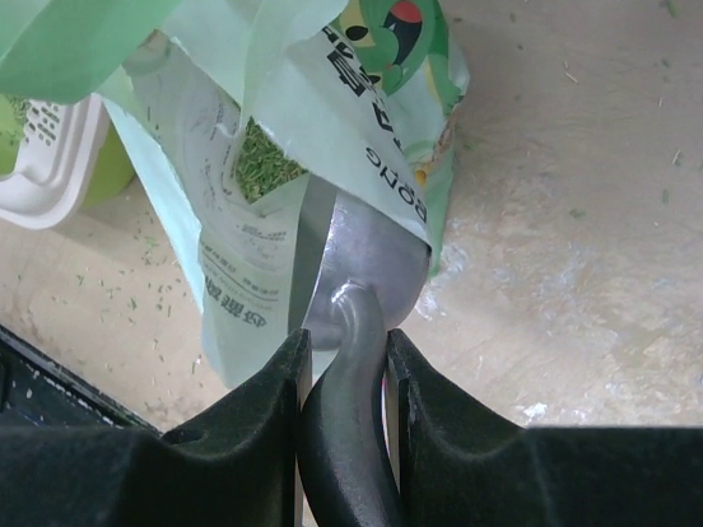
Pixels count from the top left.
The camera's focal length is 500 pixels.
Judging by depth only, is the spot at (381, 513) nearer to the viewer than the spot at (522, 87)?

Yes

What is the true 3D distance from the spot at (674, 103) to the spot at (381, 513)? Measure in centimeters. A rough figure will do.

31 cm

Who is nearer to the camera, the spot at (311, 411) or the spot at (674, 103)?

The spot at (311, 411)

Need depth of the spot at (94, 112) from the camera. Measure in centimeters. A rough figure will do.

36 cm

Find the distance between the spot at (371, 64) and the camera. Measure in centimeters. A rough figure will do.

27 cm

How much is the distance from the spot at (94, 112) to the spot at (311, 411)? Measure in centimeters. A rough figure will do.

34 cm

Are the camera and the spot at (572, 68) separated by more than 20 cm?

Yes

